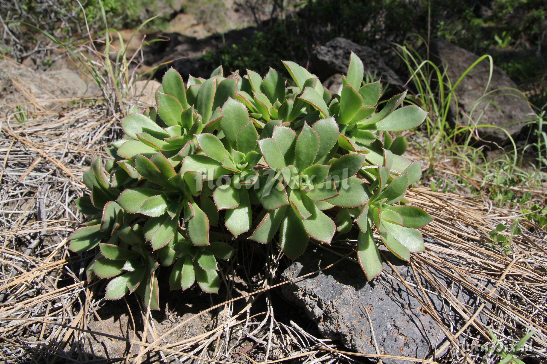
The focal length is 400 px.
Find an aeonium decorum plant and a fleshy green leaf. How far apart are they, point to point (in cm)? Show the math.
Aeonium decorum plant: pixel (249, 176), depth ≈ 34.2 cm
Fleshy green leaf: pixel (233, 120), depth ≈ 35.4 cm
Offset across the image ≈ 5.3 cm
Depth offset = 35.4 - 34.2 = 1.2 cm
Total distance = √(offset across the image² + depth offset²) = √(5.3² + 1.2²) = 5.4 cm
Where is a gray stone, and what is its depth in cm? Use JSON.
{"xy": [375, 297], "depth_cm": 37.2}
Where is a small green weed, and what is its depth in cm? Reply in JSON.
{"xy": [503, 238], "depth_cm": 42.3}
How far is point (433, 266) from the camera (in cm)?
40.1
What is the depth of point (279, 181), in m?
0.330
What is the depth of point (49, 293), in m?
0.409
